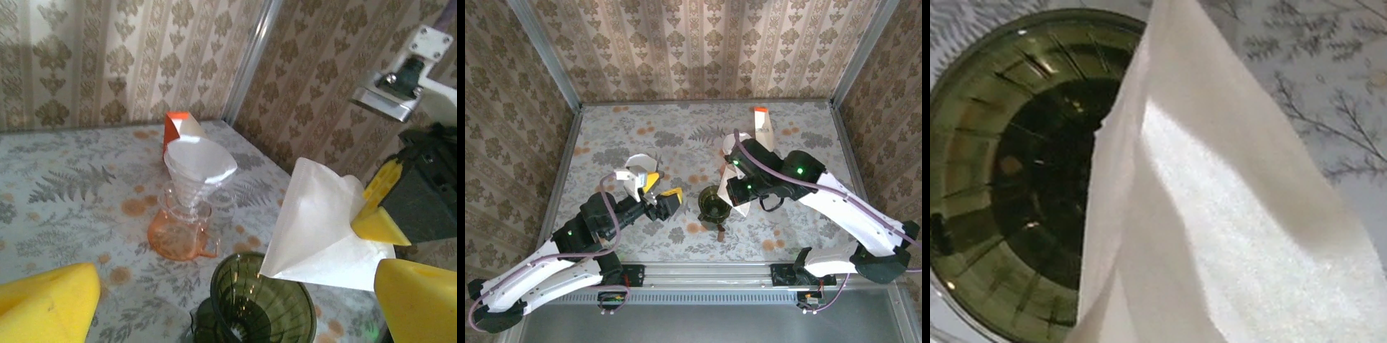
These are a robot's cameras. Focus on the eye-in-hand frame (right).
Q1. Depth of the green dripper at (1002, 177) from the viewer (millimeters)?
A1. 227 millimeters, roughly.

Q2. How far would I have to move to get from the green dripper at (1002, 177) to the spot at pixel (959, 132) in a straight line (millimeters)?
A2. 30 millimeters or so.

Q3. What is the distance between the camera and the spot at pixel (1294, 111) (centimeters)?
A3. Approximately 35.1 centimeters.

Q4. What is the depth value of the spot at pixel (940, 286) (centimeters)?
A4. It's 19.3 centimeters away.

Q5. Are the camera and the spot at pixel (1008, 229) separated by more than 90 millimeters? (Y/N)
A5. Y

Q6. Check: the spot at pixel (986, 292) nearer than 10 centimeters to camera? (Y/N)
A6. N

